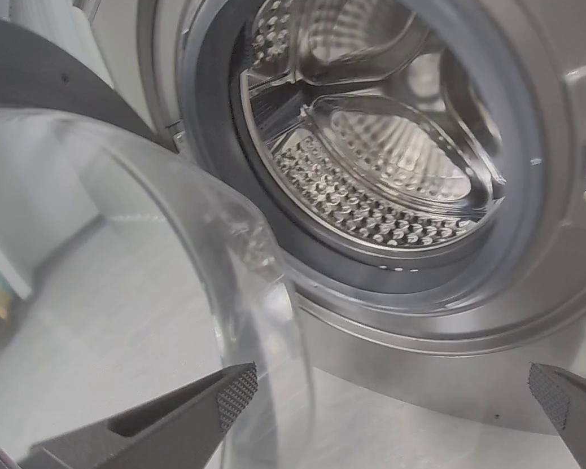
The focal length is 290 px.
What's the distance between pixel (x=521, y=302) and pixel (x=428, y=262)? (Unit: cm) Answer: 10.9
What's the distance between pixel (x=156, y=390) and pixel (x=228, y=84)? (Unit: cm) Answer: 86.5
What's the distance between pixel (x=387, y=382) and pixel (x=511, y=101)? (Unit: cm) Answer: 44.6
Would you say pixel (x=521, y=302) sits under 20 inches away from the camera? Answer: Yep
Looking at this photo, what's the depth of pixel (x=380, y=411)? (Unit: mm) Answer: 484
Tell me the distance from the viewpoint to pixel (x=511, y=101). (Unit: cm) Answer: 10.8
